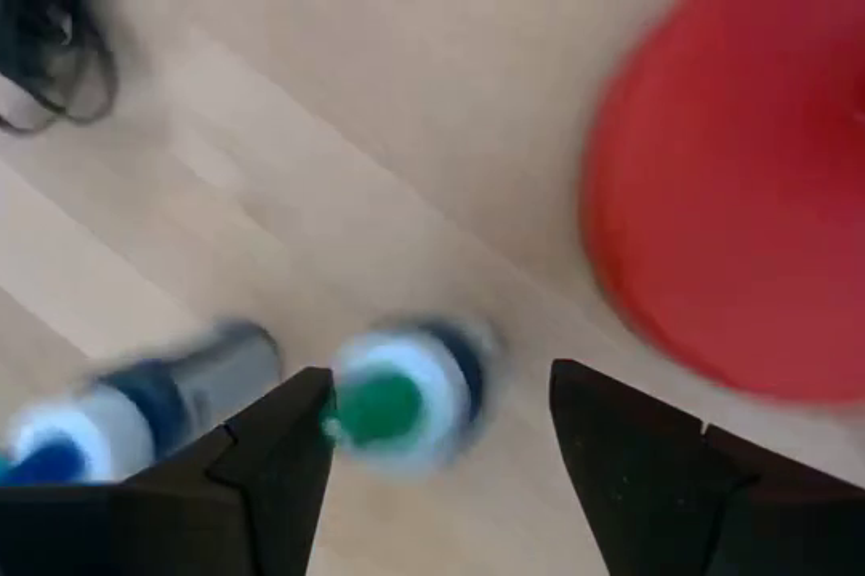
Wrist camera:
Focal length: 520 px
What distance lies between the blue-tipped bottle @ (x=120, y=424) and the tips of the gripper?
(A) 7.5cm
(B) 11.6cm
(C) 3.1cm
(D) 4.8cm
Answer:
(A)
